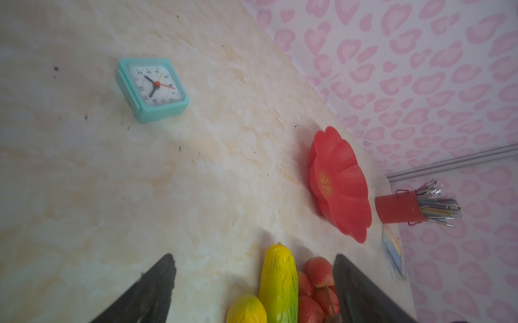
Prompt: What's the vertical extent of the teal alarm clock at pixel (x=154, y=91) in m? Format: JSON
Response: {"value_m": 0.031}

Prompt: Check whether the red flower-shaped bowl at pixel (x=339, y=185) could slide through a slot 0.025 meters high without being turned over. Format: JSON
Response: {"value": false}

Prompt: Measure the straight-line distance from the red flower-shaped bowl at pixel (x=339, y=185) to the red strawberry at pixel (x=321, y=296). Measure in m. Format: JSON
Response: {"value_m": 0.299}

